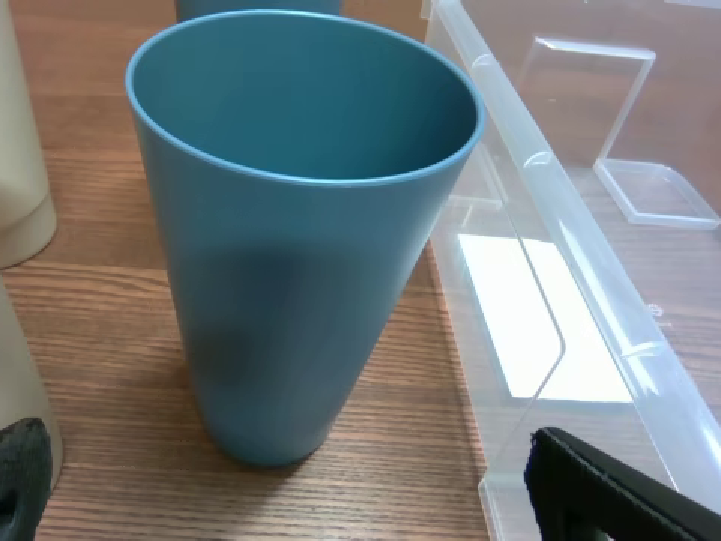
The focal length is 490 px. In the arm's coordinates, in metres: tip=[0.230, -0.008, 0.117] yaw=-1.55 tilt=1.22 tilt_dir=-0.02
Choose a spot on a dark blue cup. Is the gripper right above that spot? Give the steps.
Dark blue cup: at (292, 226)
Where the gripper would land: below the image
Error right in the image ~ -0.002 m
Error up in the image ~ 0.038 m
Image right, in the arm's axes = (cos(yaw), sin(yaw)) = (cos(-1.55), sin(-1.55)) = (0.021, -1.000)
Image up, in the arm's axes = (-sin(yaw), cos(yaw)) = (1.000, 0.021)
Move = error right * image right + error up * image up = -0.002 * (0.021, -1.000) + 0.038 * (1.000, 0.021) = (0.038, 0.003) m
Goal = tip + move = (0.230, -0.008) + (0.038, 0.003) = (0.268, -0.005) m
Length of the move = sqrt(0.038**2 + 0.003**2) = 0.038 m
Lined up (within 0.02 m)? 0.038 >= 0.02, so no
